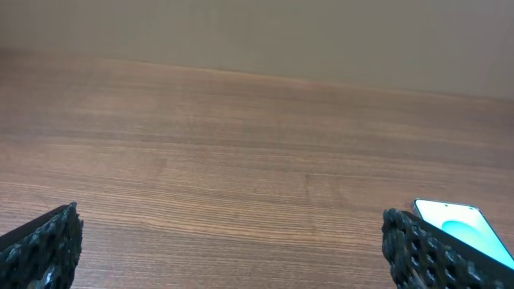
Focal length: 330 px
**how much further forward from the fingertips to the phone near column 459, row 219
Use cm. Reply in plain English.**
Projected onto the approach axis, the distance from the fingertips to the phone near column 459, row 219 comes to 17.6 cm.

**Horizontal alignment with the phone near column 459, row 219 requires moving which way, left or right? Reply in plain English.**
The lateral correction needed for the phone near column 459, row 219 is to the right.

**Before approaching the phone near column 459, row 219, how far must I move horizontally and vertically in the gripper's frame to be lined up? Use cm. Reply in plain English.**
To line the gripper up with the phone near column 459, row 219 in its own frame, it should move 22.7 cm right and 17.3 cm down.

